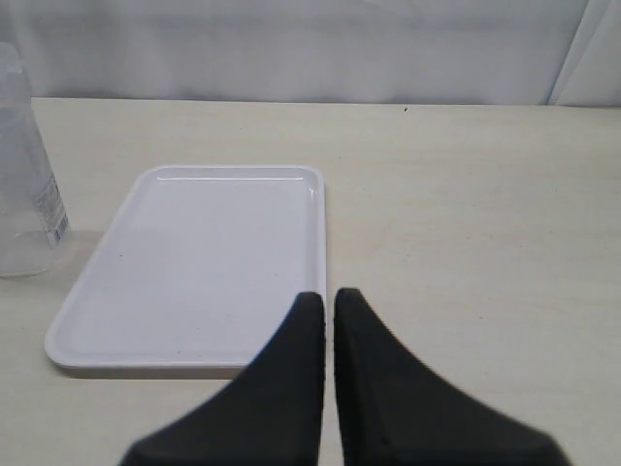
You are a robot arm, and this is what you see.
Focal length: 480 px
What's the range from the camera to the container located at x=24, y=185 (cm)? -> 33.8
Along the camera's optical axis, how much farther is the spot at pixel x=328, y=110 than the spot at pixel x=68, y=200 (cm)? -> 18.5
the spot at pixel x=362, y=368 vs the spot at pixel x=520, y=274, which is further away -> spot at pixel x=520, y=274
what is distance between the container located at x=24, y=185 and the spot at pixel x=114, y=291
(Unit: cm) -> 9.8
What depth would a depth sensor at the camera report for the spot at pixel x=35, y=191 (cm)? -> 34.6
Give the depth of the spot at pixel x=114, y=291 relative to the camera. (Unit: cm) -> 36.3
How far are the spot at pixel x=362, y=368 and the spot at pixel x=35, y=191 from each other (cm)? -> 33.9
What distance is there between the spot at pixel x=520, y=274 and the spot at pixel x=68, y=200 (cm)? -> 40.9
